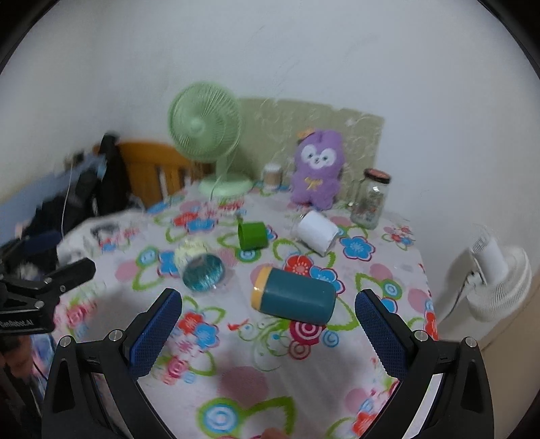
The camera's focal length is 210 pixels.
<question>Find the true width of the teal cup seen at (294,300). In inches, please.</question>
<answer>2.5</answer>
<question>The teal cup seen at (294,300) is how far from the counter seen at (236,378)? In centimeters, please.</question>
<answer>12.4</answer>
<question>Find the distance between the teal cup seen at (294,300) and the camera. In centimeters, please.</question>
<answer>25.5</answer>
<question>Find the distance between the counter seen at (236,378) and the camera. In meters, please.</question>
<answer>0.202</answer>
